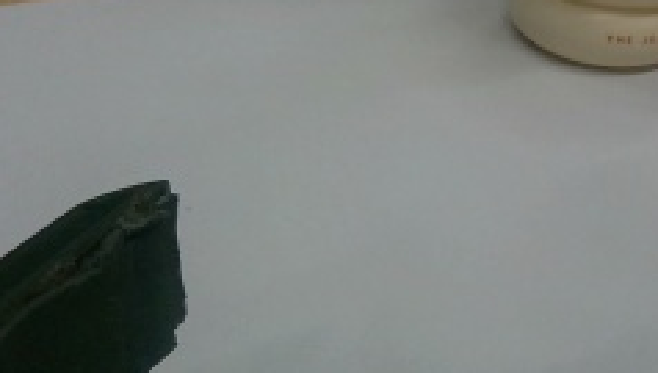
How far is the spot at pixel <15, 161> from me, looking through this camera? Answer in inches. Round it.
10
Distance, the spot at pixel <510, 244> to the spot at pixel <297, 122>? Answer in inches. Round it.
4
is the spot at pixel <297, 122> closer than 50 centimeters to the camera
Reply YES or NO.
YES
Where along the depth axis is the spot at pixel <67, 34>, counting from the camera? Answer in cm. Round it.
34
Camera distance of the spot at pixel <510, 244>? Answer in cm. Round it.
21
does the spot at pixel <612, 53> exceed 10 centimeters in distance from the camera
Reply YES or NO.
YES
